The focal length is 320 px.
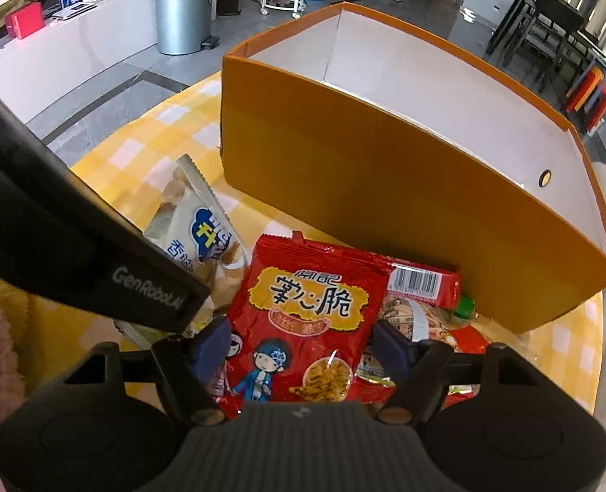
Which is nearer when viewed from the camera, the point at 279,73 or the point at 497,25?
the point at 279,73

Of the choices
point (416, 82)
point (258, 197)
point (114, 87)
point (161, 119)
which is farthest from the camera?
point (114, 87)

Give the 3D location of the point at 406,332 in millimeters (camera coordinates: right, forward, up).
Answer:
(53, 151, -44)

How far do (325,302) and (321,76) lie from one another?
296 millimetres

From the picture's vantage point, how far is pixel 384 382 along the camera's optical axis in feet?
0.47

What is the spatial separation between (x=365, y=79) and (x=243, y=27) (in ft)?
4.67

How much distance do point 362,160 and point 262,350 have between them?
11.6cm

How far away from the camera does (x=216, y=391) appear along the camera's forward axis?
142 mm

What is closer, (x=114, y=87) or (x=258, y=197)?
(x=258, y=197)

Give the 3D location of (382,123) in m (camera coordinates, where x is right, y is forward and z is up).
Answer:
(0.040, 0.151, 0.063)

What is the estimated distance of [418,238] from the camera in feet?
0.65

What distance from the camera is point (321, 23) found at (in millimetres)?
254

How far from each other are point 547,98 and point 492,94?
2631 millimetres

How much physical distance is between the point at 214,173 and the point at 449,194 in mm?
182

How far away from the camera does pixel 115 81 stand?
38.07 inches

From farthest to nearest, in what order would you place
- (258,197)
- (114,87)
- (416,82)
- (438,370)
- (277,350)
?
(114,87), (416,82), (258,197), (277,350), (438,370)

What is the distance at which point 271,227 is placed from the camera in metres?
0.24

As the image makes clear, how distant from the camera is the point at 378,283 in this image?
0.17 m

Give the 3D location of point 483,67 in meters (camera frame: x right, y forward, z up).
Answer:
(0.189, 0.256, 0.188)

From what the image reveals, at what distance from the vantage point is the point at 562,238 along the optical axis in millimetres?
141

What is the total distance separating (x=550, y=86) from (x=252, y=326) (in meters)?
3.50

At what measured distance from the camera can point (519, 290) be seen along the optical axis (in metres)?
0.19

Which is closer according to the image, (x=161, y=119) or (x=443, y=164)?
(x=443, y=164)
